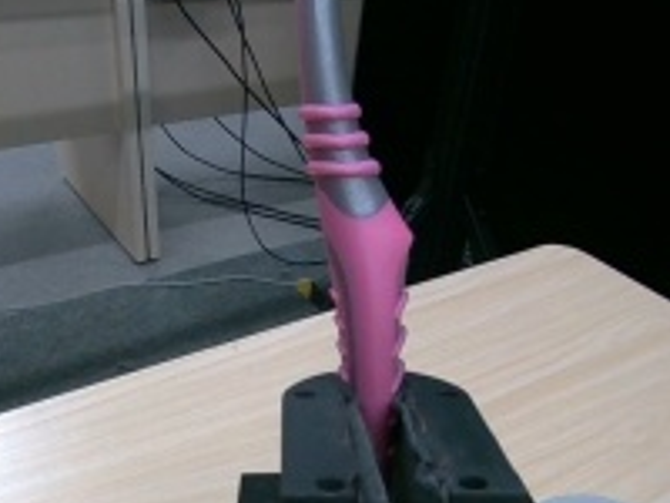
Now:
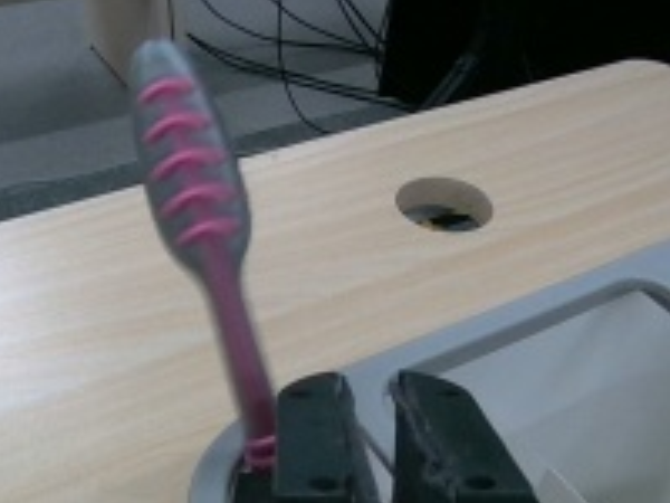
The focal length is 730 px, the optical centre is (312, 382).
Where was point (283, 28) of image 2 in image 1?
[246, 163]
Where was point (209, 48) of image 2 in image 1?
[174, 181]
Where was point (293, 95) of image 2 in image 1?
[254, 226]
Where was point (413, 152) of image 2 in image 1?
hidden
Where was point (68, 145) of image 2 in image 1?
[40, 274]
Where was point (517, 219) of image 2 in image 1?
hidden
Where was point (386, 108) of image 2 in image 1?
hidden
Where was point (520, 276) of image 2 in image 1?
hidden
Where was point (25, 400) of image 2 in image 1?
out of view
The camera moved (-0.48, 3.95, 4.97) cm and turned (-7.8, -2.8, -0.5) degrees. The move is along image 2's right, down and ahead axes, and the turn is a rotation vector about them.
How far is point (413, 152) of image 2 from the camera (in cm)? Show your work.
Same point in image 1: hidden, so can't triangulate
Depth by eye: about 40.8 cm
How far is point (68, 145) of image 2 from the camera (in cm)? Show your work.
Same point in image 1: (40, 274)
Lens distortion: small
With the camera's turn undone = (40, 274) rotated by (7.8, 2.8, 0.5) degrees = (74, 170)
Parallax in y = 170 - 145 = 25 px
Pixels from centre = 170 - 382 = -212 px
Depth = (focal length * move down - pixels from centre * move ahead) / parallax = (730 * 3.95 - (-212) * 4.97) / 25 = (2883.5 - (-1053.64)) / 25 = 3937.14 / 25 = 157.5 cm
